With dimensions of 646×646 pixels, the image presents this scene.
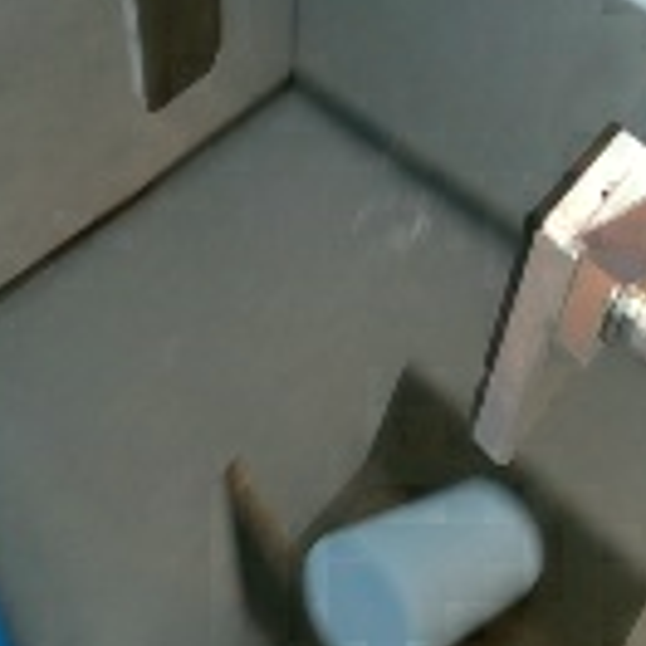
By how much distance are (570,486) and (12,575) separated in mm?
253

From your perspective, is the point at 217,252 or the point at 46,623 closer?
the point at 46,623

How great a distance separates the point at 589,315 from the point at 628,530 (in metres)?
0.261

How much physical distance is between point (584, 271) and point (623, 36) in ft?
1.155

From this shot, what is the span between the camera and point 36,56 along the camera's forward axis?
17.18 inches

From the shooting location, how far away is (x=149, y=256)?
442 millimetres

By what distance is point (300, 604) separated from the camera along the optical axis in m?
0.266

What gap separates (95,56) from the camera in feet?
1.491

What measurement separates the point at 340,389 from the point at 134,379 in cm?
10.6

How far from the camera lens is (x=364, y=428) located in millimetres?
373

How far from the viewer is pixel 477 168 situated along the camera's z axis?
17.74 inches

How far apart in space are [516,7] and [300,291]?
17.4cm

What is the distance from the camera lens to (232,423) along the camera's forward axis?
375 millimetres

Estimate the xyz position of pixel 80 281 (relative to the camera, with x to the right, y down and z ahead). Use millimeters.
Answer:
(-139, -18, 432)

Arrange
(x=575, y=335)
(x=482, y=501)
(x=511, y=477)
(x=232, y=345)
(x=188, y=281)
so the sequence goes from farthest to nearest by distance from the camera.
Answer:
(x=188, y=281)
(x=232, y=345)
(x=511, y=477)
(x=482, y=501)
(x=575, y=335)

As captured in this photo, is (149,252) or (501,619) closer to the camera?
(501,619)

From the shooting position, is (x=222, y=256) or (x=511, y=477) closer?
(x=511, y=477)

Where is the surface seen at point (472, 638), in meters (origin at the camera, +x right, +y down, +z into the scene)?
(0.059, 0.095, 0.305)

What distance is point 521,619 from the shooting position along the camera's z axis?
0.310 meters

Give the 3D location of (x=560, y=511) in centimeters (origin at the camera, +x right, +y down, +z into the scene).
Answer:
(9.3, 5.6, 30.4)

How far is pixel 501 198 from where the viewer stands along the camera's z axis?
17.39 inches

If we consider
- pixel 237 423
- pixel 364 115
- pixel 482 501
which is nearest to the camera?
pixel 482 501

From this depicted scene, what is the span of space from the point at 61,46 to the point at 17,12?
2.7 cm
